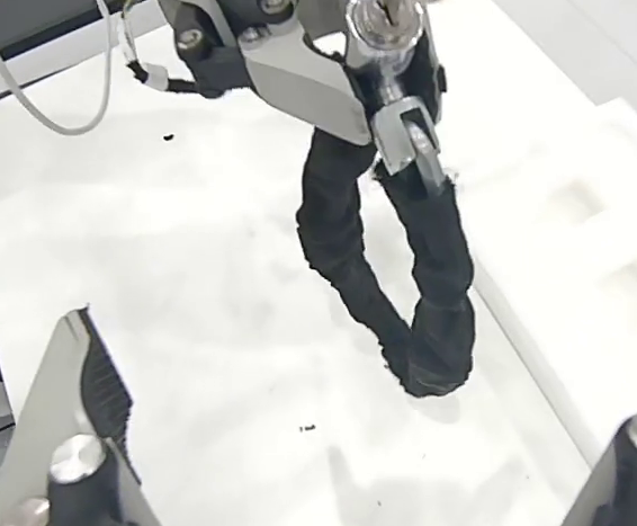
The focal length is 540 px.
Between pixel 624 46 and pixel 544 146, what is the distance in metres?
1.114

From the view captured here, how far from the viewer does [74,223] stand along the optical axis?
545mm

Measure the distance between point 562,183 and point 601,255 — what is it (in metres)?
0.072

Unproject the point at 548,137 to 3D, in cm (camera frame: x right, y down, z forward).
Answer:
(21.1, -11.7, 48.1)

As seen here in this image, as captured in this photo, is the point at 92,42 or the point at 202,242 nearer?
the point at 202,242

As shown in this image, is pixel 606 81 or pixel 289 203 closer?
pixel 289 203

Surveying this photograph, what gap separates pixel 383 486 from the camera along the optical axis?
402 mm

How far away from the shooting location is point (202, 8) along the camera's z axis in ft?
0.651

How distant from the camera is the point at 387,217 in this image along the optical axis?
495mm

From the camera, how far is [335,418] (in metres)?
0.428

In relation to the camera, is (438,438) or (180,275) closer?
(438,438)

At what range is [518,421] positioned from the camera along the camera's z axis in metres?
0.402

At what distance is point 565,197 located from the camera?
1.447ft

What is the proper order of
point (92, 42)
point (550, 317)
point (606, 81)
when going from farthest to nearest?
point (92, 42) → point (606, 81) → point (550, 317)

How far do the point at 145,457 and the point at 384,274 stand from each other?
24.3cm

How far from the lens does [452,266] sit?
18.1 centimetres

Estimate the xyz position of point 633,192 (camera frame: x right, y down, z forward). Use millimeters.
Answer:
(268, -62, 433)

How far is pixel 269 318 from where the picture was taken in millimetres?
472

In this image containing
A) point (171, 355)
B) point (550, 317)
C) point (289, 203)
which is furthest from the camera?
point (289, 203)

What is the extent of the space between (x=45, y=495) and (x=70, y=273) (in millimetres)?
472

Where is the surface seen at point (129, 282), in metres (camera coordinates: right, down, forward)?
(-0.171, 0.017, 0.508)

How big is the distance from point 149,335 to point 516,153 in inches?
14.39

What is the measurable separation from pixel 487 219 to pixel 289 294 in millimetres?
182
